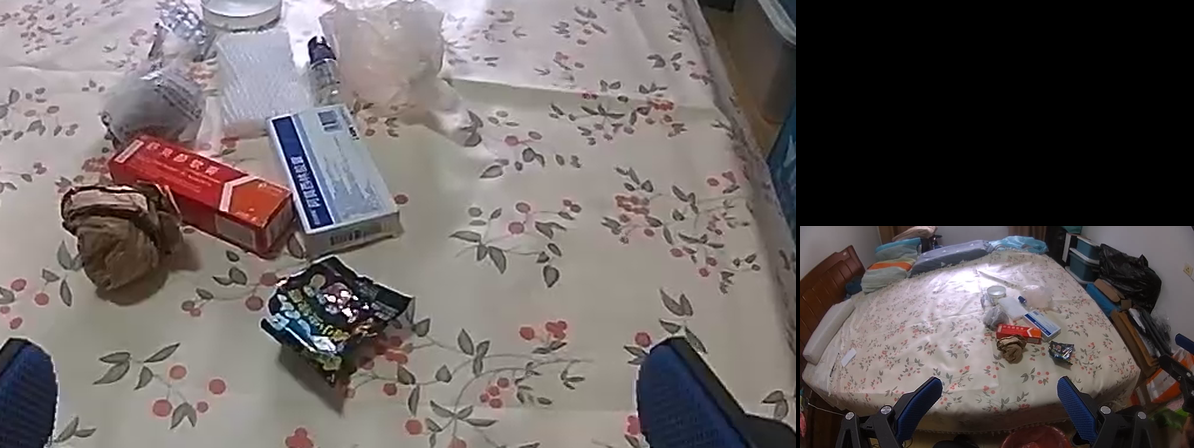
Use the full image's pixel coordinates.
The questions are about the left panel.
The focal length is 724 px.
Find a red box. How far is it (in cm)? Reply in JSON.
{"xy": [201, 191], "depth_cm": 49.3}
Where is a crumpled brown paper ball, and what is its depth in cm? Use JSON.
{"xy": [119, 238], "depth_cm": 43.8}
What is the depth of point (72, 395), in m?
0.399
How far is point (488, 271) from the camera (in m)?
0.477
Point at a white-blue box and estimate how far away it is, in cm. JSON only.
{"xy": [330, 183], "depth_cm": 51.1}
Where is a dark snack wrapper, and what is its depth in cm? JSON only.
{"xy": [333, 315], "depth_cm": 43.0}
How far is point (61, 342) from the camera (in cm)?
42.7
